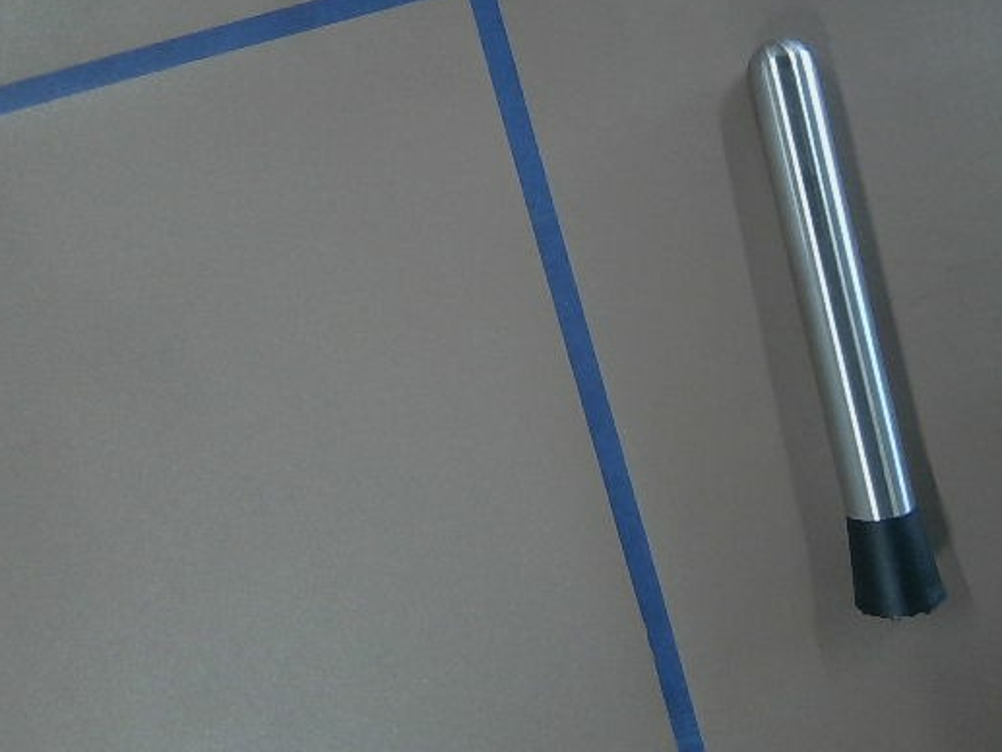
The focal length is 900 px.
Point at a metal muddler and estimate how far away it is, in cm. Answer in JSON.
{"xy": [898, 582], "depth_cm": 32.6}
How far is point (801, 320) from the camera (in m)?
0.34
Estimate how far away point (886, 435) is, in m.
0.32
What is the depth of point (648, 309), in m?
0.34
